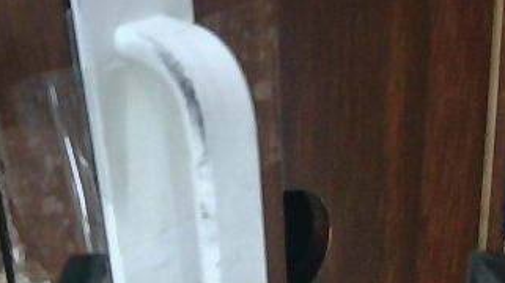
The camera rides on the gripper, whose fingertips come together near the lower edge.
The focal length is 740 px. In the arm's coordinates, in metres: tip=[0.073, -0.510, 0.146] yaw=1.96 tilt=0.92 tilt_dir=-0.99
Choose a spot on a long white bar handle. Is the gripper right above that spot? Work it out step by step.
Long white bar handle: at (176, 275)
Spot straight below the gripper: (285, 271)
Error right in the picture ≈ -0.030 m
Error up in the picture ≈ -0.013 m
Picture right, in the arm's axes = (cos(yaw), sin(yaw)) = (cos(1.96), sin(1.96)) = (-0.379, 0.925)
Picture up, in the arm's axes = (-sin(yaw), cos(yaw)) = (-0.925, -0.379)
Move = error right × picture right + error up × picture up = -0.030 × (-0.379, 0.925) + (-0.013) × (-0.925, -0.379) = (0.023, -0.023) m
Goal = tip + move = (0.073, -0.510) + (0.023, -0.023) = (0.096, -0.533) m
Length of the move = √(0.023² + (-0.023)²) = 0.033 m
Lined up (within 0.02 m)? 0.033 ≥ 0.02, so no
